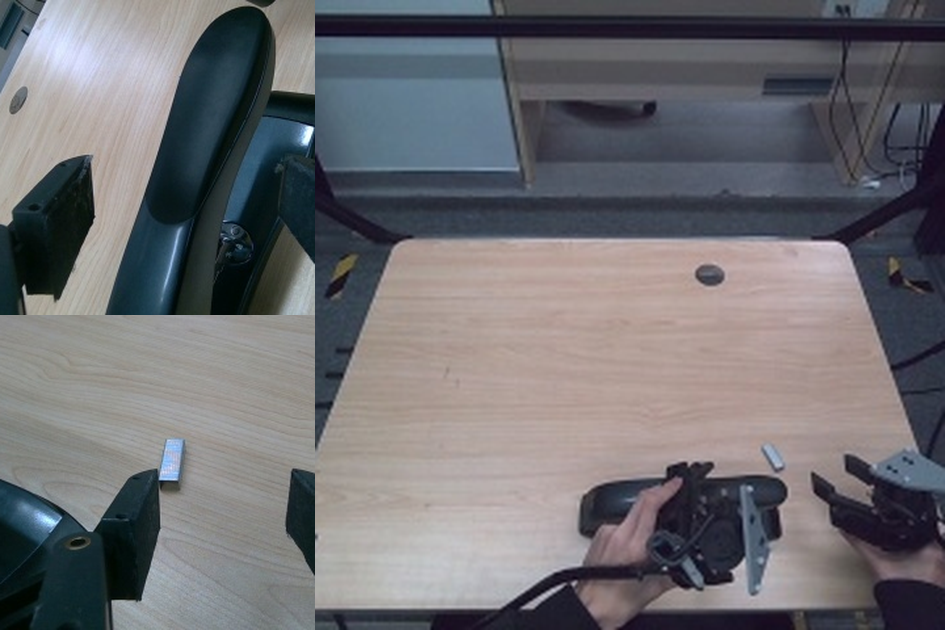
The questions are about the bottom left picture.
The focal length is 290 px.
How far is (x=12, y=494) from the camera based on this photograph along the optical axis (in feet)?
0.569

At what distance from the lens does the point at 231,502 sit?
164mm

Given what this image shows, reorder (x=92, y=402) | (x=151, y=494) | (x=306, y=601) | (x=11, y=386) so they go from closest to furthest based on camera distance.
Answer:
(x=151, y=494), (x=306, y=601), (x=92, y=402), (x=11, y=386)

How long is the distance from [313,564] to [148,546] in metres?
0.049

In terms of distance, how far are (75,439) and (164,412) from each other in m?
0.068

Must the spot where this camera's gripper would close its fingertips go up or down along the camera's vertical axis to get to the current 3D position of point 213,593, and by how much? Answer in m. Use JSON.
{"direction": "down", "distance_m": 0.052}

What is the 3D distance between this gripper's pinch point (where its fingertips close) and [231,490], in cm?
6.3

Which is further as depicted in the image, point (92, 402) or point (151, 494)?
point (92, 402)

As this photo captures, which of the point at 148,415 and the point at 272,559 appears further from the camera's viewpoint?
the point at 148,415

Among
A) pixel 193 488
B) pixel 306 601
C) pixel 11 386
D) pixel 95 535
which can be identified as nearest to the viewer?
pixel 95 535

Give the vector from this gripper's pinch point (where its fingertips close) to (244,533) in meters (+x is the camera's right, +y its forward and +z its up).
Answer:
(0.022, 0.040, -0.027)

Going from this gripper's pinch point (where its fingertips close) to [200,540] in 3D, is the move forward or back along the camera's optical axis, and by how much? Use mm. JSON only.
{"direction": "forward", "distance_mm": 43}

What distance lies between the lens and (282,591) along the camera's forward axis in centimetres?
12.9

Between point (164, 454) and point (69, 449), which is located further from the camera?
point (69, 449)

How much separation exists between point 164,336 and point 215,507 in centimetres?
21.6

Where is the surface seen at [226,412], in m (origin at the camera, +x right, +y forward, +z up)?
(0.053, 0.214, 0.046)

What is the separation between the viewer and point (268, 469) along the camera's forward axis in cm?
17.5

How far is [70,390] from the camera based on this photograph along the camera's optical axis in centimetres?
25.9

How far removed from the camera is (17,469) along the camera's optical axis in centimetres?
20.7

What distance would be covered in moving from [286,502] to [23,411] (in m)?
0.215

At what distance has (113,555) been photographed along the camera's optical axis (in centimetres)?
7.3

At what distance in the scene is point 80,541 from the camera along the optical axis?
0.072 meters

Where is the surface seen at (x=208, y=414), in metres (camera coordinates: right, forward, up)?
(0.039, 0.216, 0.045)

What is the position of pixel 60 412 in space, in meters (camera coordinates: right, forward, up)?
(-0.075, 0.240, 0.048)

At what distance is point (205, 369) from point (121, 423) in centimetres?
9.5

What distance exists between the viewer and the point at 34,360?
30.1 cm
